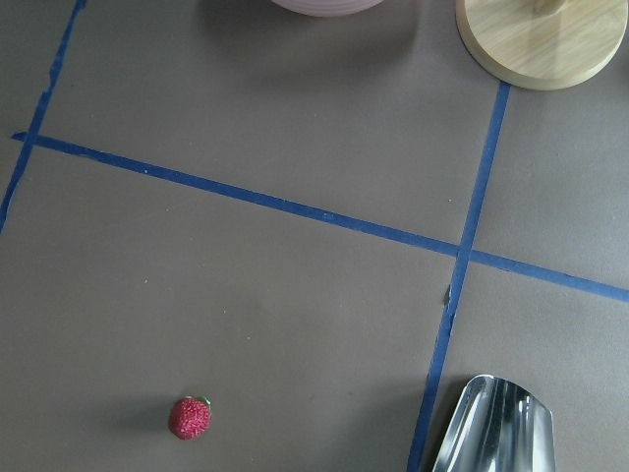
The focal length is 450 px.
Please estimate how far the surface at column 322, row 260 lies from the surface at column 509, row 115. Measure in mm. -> Best guess: 207 mm.
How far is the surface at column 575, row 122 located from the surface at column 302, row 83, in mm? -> Looks like 242 mm.
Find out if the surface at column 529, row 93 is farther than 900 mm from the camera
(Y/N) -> N
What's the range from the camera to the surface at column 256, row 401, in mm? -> Looks like 376 mm.
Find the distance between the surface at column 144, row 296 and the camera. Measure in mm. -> That's 390 mm.
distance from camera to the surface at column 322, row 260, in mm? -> 389 mm from the camera.
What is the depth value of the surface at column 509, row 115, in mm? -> 399 mm, roughly.
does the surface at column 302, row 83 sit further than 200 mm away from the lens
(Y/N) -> Y
